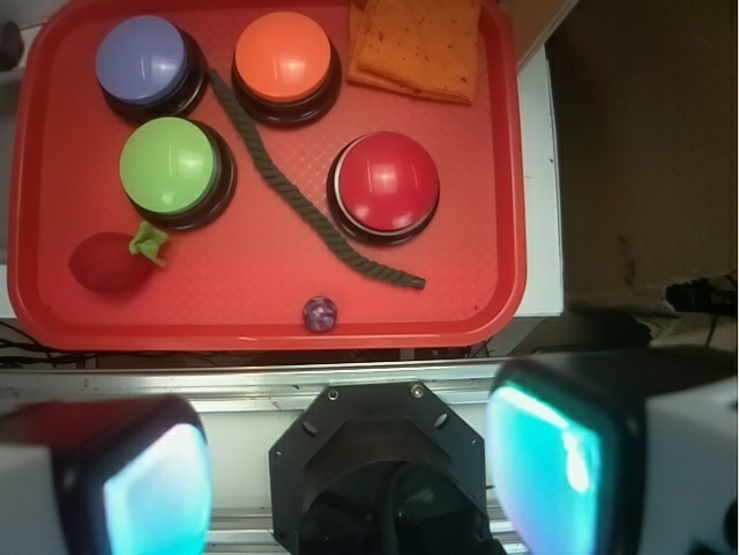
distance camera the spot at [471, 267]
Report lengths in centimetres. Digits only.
30.4
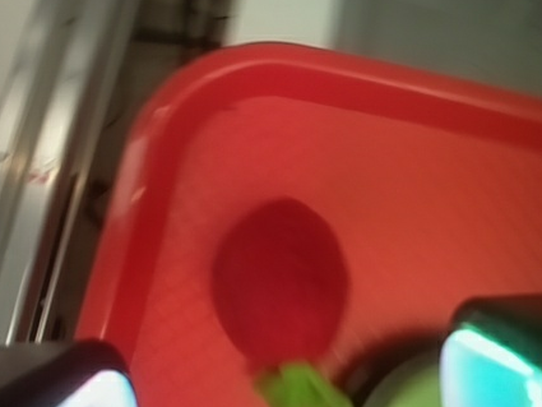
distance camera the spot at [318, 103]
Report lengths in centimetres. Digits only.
17.9
